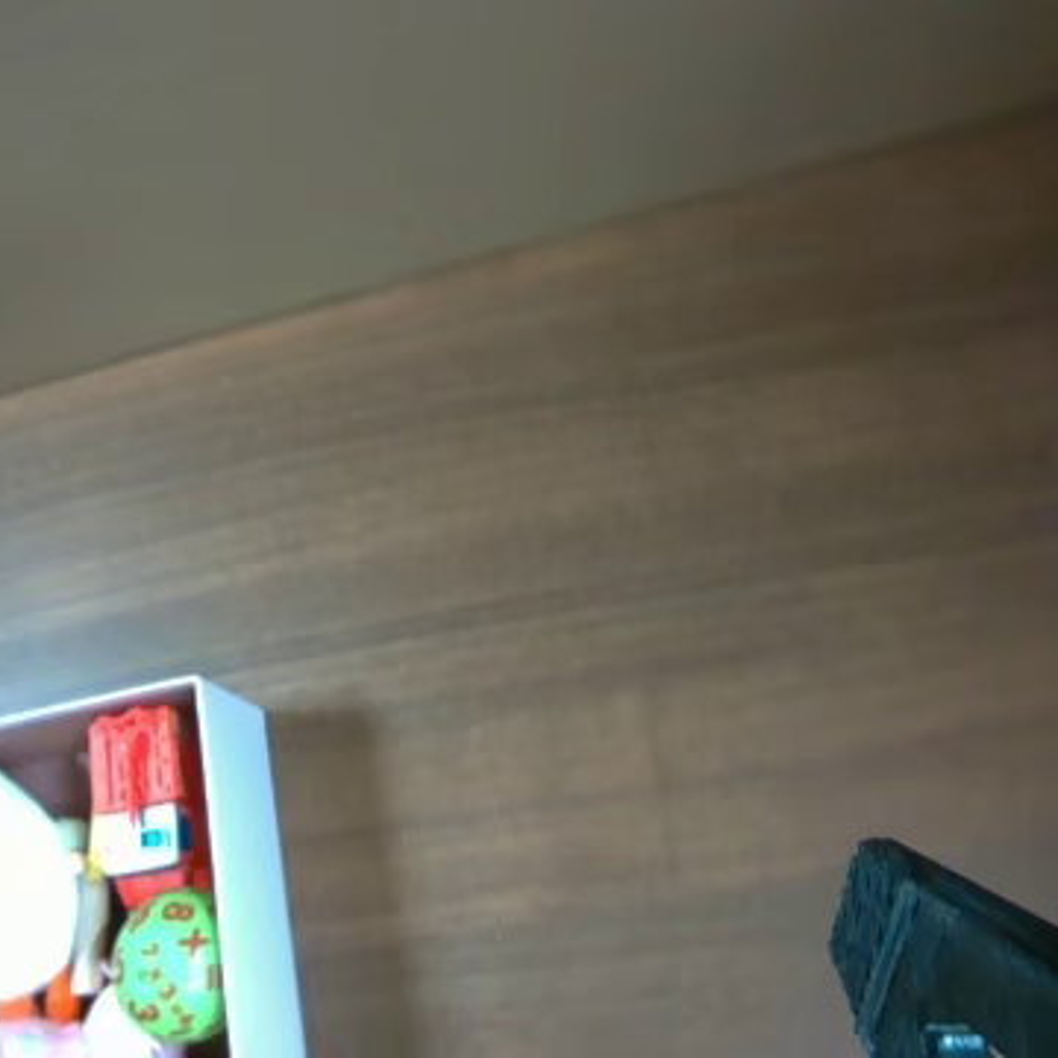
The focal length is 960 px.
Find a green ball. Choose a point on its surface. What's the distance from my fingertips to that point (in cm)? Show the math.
Where the fingertips would meet: pixel (388, 876), depth ≈ 9.5 cm
Green ball: pixel (168, 959), depth ≈ 40.8 cm
Forward = object depth - fingertip depth = 40.8 - 9.5 = 31.3 cm
Right of the fingertips ≈ -9.5 cm
Down from the fingertips ≈ 15.1 cm
Total distance = sqrt(forward^2 + right^2 + down^2) = sqrt(31.3^2 + (-9.5)^2 + 15.1^2) = 36.0 cm
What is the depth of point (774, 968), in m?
0.433
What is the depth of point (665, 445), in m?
0.539
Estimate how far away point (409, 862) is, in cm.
48.7
